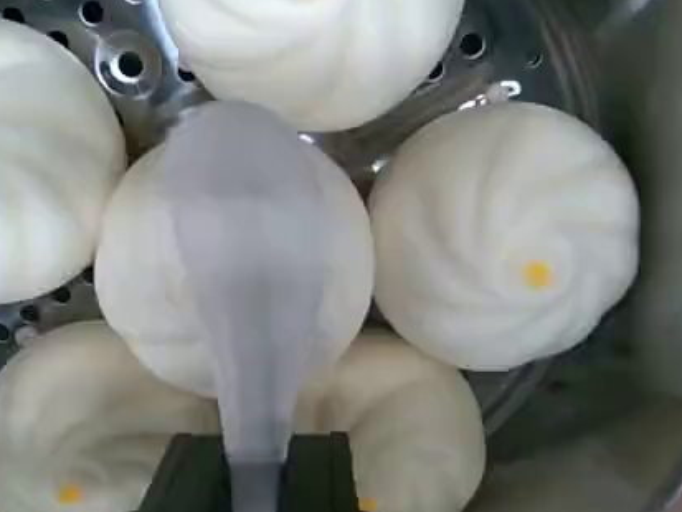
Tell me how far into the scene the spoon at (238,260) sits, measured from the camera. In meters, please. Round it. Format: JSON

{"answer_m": 0.14}

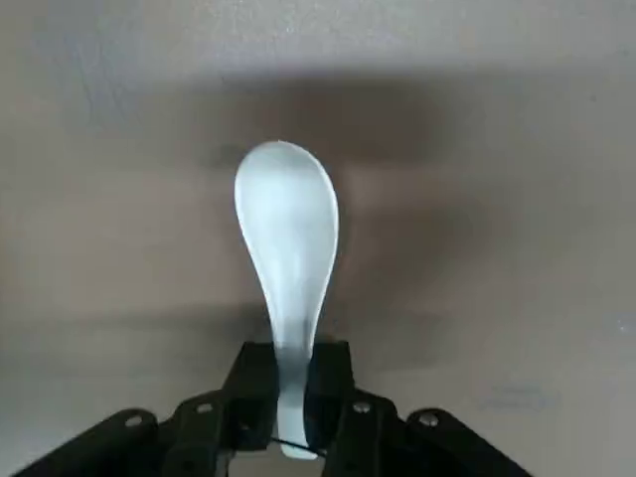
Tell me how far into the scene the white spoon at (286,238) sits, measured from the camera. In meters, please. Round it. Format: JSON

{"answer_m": 0.14}

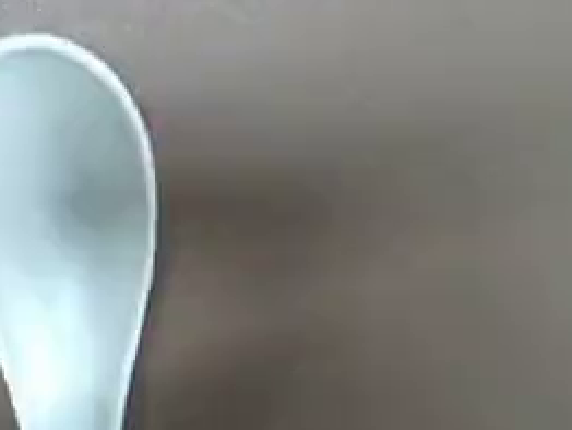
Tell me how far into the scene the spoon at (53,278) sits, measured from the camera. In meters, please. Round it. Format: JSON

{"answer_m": 0.14}

